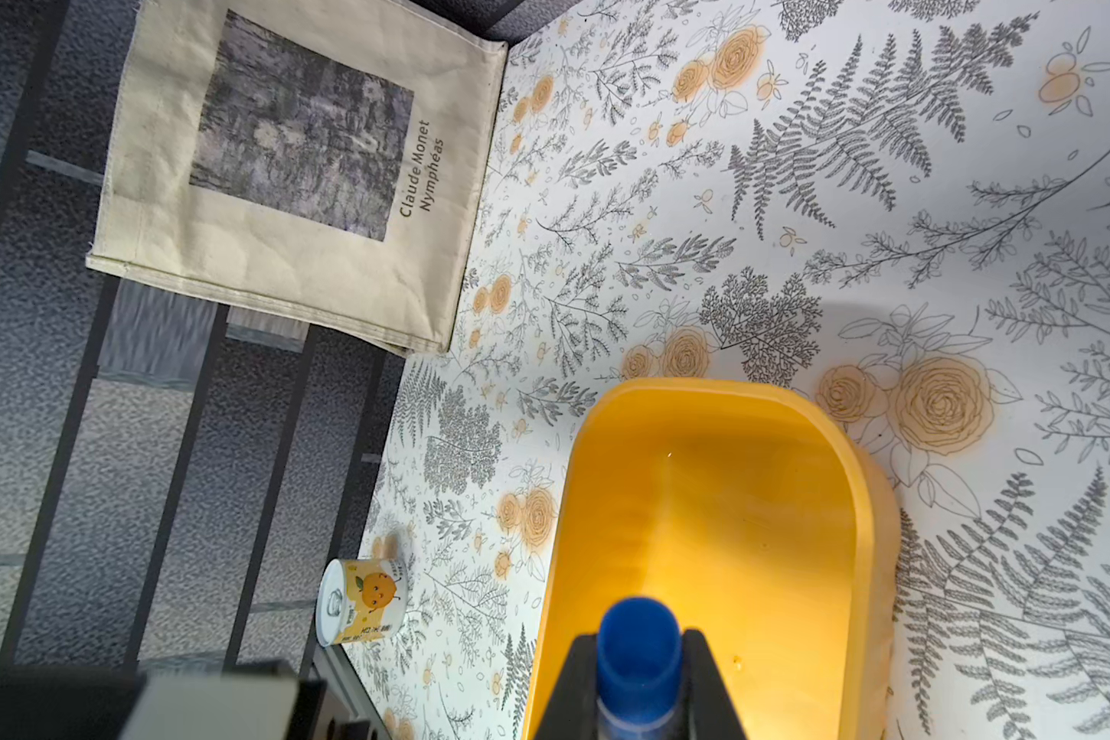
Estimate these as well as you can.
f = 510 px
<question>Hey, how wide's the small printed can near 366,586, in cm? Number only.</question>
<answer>8.8</answer>
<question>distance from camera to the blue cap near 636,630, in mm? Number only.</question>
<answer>84</answer>
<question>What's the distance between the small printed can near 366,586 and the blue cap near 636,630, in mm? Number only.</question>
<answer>518</answer>
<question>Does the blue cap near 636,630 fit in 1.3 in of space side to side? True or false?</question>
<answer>true</answer>
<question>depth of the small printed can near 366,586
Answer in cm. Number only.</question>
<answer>50.3</answer>
